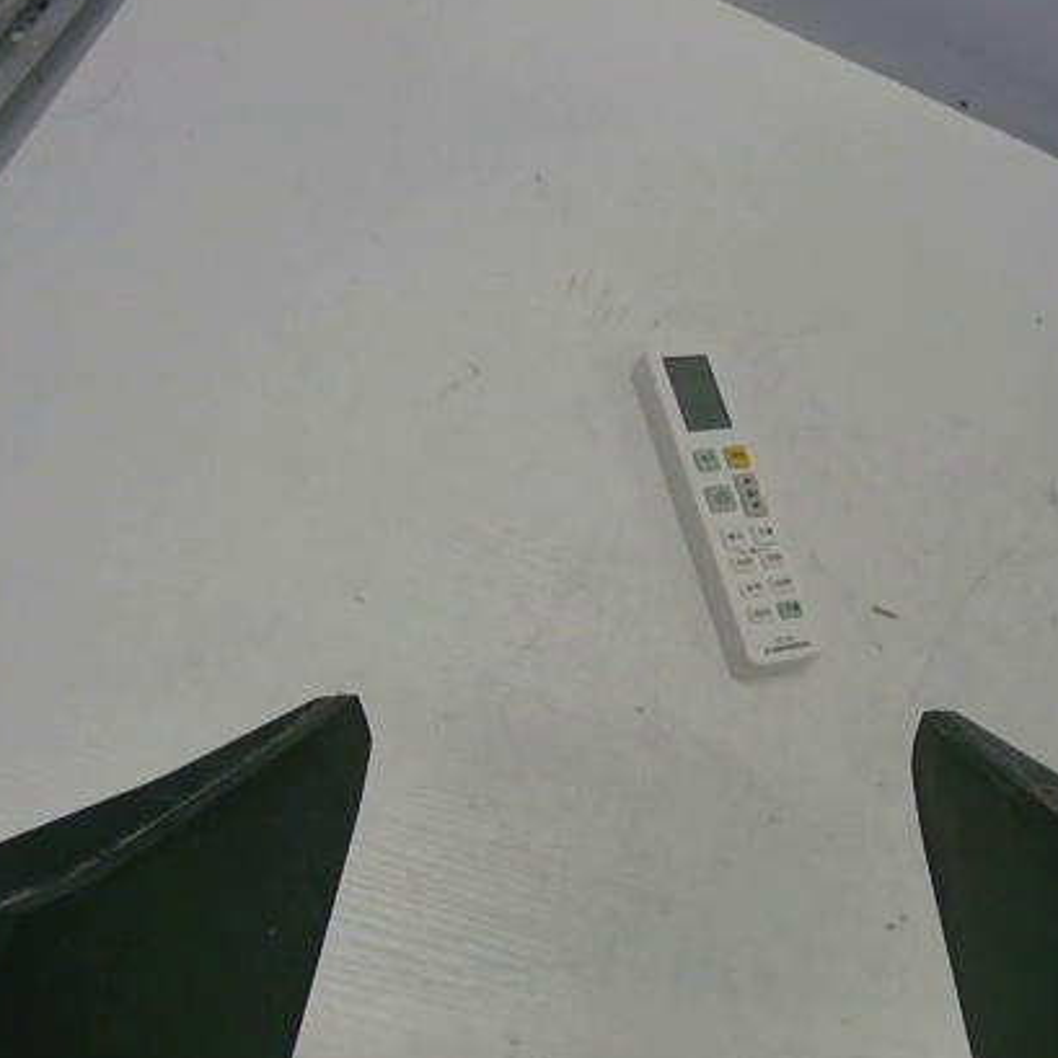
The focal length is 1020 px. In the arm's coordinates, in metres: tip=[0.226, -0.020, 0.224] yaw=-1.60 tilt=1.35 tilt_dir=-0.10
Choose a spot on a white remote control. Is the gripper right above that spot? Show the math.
White remote control: pixel (723, 503)
Where the gripper would land: (442, 933)
Offset right in the picture ~ 0.089 m
Offset up in the picture ~ 0.171 m
Picture right, in the arm's axes = (cos(yaw), sin(yaw)) = (cos(-1.60), sin(-1.60)) = (-0.029, -1.000)
Picture up, in the arm's axes = (-sin(yaw), cos(yaw)) = (1.000, -0.029)
Move = offset right * picture right + offset up * picture up = 0.089 * (-0.029, -1.000) + 0.171 * (1.000, -0.029) = (0.168, -0.094) m
Target = tip + move = (0.226, -0.020) + (0.168, -0.094) = (0.394, -0.114) m
Distance to move = sqrt(0.168**2 + (-0.094)**2) = 0.193 m
Lined up (within 0.02 m)? 0.193 >= 0.02, so no
